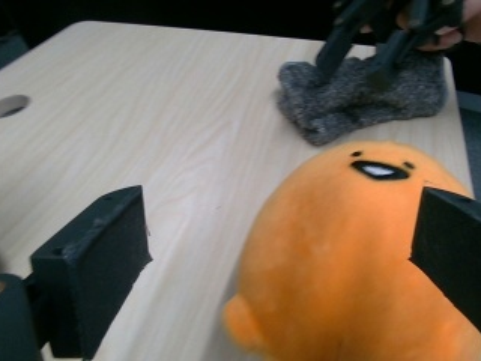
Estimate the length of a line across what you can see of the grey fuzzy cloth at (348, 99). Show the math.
Real size ~ 17.6 cm
Edge pixels: (278, 106), (447, 91)
Size in the image = sqrt((447 - 278)**2 + (106 - 91)**2) = 170 px
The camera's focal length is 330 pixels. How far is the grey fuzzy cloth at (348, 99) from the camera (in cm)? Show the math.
Distance from the camera = focal length * real size / size in the image = 330 * 17.6 / 170 = 34.2 cm
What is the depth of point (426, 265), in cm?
9.3
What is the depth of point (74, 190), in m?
0.300
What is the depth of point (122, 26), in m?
0.545
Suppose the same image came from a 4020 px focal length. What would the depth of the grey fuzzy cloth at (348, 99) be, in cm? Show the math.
Distance from the camera = focal length * real size / size in the image = 4020 * 17.6 / 170 = 416.2 cm
